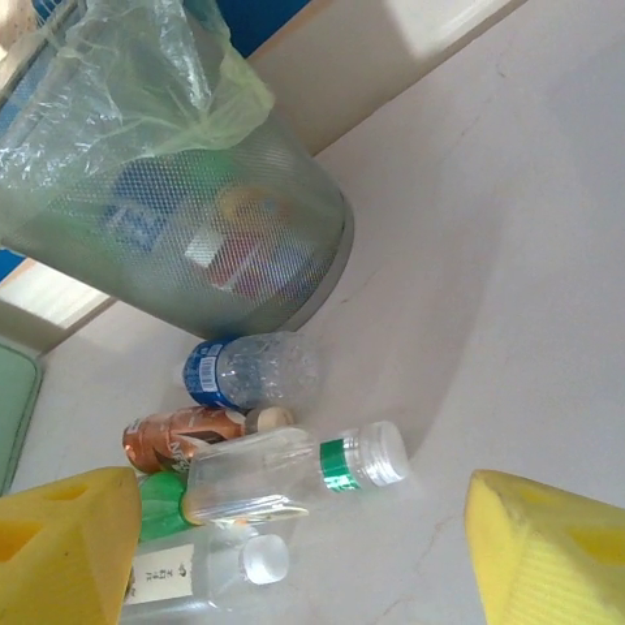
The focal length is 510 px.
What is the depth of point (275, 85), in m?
0.562
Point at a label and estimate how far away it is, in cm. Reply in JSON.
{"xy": [163, 572], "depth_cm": 37.1}
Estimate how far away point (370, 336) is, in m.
0.425
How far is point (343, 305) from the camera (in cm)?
46.1
